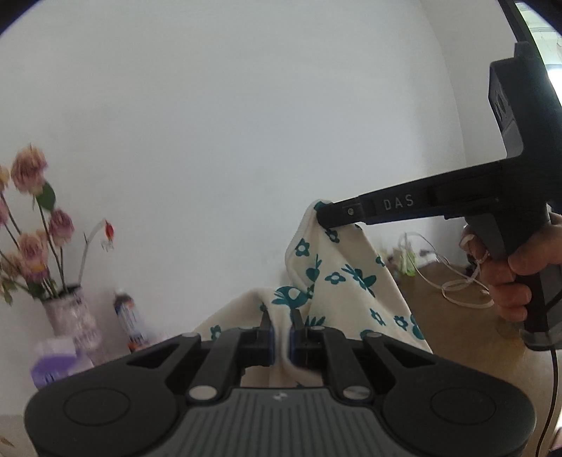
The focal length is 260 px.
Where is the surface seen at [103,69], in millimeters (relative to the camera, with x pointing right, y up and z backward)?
(-481, 500, -442)

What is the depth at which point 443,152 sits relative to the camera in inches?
42.88

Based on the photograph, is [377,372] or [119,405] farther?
[377,372]

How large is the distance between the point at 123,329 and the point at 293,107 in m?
0.801

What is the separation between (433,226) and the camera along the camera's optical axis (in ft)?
3.647

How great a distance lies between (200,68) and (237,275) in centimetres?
61.4

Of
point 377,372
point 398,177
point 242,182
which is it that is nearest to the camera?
point 377,372

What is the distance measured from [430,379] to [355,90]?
1005 millimetres

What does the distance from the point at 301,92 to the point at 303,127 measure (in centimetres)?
12.1

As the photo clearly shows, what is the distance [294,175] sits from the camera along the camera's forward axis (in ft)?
2.513

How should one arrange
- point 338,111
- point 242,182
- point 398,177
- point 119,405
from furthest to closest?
point 398,177 > point 338,111 > point 242,182 > point 119,405

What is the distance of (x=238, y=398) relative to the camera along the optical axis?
0.194 feet

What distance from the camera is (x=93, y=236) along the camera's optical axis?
0.540 metres

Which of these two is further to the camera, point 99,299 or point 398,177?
point 398,177

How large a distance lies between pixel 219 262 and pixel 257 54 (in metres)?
0.648

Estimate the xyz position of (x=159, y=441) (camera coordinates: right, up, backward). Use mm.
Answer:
(-27, -41, -42)

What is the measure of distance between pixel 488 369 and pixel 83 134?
1.071 metres

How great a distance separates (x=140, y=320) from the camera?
589 millimetres

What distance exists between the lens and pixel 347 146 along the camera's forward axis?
0.828 metres

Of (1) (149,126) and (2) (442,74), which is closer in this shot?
(1) (149,126)

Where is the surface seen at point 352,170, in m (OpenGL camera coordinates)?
(0.250, 0.291, -0.854)

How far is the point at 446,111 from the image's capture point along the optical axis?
3.514 feet

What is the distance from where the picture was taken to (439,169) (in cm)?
108.6
